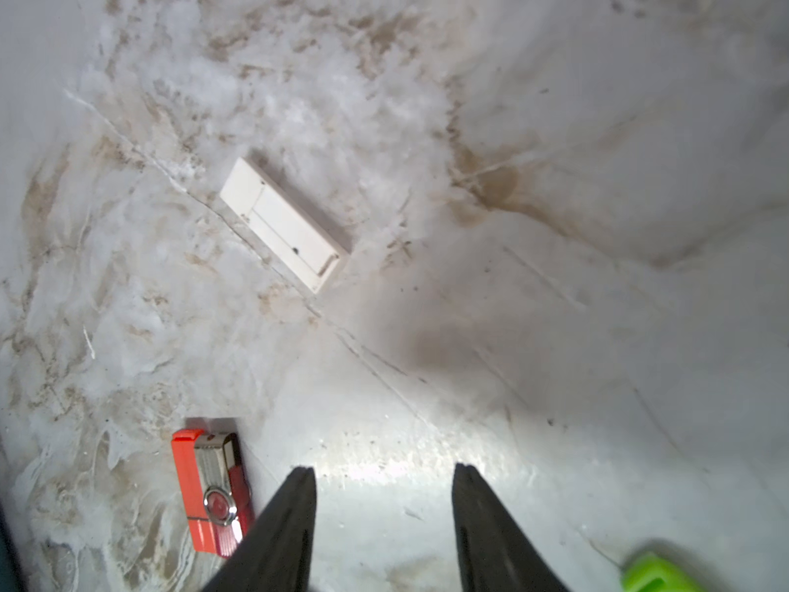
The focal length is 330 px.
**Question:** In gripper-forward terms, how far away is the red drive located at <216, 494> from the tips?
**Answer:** 3.2 centimeters

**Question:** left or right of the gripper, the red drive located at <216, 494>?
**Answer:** Left

